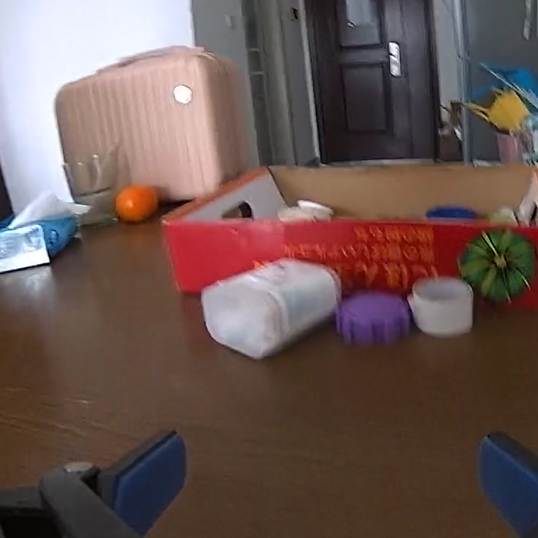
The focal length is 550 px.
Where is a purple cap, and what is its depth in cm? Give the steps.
Pixel: (367, 315)
Edges: (336, 318), (410, 318)
Span in pixels = 410 - 336 = 74 px
Actual span ≈ 5.1 cm
Distance = focal length * actual span / span in pixels = 550 * 5.1 / 74 = 37.9 cm
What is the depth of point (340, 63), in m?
4.721
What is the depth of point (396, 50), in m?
4.565
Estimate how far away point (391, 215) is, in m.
0.634
